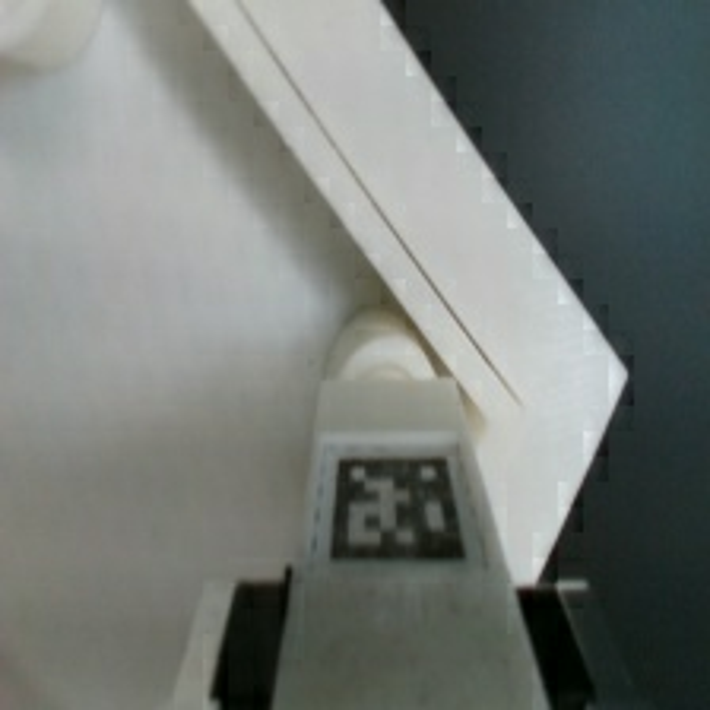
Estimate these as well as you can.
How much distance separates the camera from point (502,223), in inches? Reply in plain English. The distance from the camera to point (502,223) is 4.8 in.
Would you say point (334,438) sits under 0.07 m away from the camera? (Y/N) N
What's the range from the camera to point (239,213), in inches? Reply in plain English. Point (239,213) sits 5.6 in from the camera.
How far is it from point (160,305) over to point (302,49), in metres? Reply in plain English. Measured in 3D, the distance from point (160,305) to point (302,49) is 0.061 m.
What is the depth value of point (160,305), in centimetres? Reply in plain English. The z-distance from the camera to point (160,305) is 14.3 cm.
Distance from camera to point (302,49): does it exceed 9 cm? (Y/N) Y
